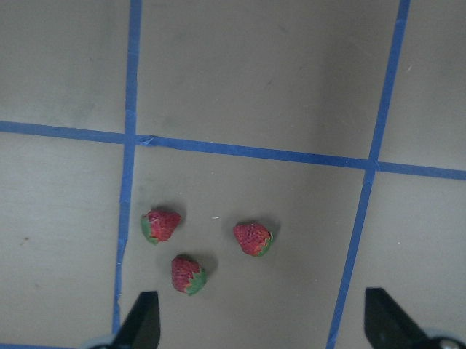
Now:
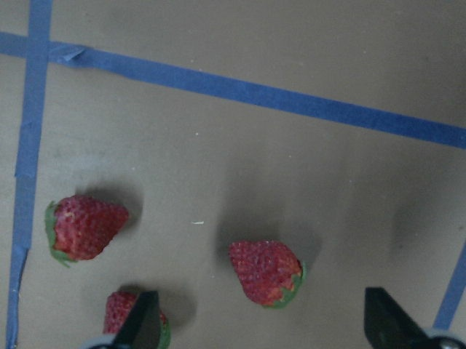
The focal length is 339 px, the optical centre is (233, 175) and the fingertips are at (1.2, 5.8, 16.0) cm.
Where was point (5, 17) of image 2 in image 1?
[112, 125]
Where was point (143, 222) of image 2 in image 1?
[187, 220]
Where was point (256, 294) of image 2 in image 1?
[248, 250]
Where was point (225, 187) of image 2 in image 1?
[228, 198]
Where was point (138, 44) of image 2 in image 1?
[180, 132]
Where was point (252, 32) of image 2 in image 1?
[236, 122]
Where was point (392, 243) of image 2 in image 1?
[317, 219]
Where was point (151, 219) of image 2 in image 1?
[191, 218]
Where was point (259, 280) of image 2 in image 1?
[249, 242]
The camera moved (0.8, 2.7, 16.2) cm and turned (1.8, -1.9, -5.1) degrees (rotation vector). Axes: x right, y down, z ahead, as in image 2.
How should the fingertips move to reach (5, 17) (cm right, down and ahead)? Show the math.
Match in image 1: (112, 125)
Lens distortion: small
With the camera's turn undone = (112, 125) rotated by (-1.8, 1.9, 5.1) degrees = (129, 126)
Parallax in x = 129 − 5 = 124 px
Pixels from centre = 129 − 233 = -104 px
Depth = (focal length × move right − pixels from centre × move ahead) / parallax = (339 × 0.8 − (-104) × 16.2) / 124 = (271.2 − (-1684.8)) / 124 = 1956 / 124 = 15.8 cm
Right of the camera ≈ -10.8 cm
Down from the camera ≈ -7.4 cm
From the fingertips = (right, down, depth) − fingertips = (-10.8, -7.4, 15.8) − (1.2, 5.8, 16.0) = (-12.0, -13.2, -0.2) cm
Would closing now pinch that exact spot? no
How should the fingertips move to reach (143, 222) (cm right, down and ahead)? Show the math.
Match in image 1: (187, 220)
Lens distortion: small
With the camera's turn undone = (187, 220) rotated by (-1.8, 1.9, 5.1) degrees = (194, 227)
Parallax in x = 194 − 143 = 51 px
Pixels from centre = 194 − 233 = -39 px
Depth = (focal length × move right − pixels from centre × move ahead) / parallax = (339 × 0.8 − (-39) × 16.2) / 51 = (271.2 − (-631.8)) / 51 = 903 / 51 = 17.7 cm
Right of the camera = (x − centre x) × depth / focal length = (143 − 233) × 17.7 / 339 = -4.7 cm
Down from the camera = (y − centre y) × depth / focal length = (222 − 175) × 17.7 / 339 = 2.5 cm
From the fingertips = (right, down, depth) − fingertips = (-4.7, 2.5, 17.7) − (1.2, 5.8, 16.0) = (-5.9, -3.3, 1.7) cm
Would closing now pinch that exact spot? no
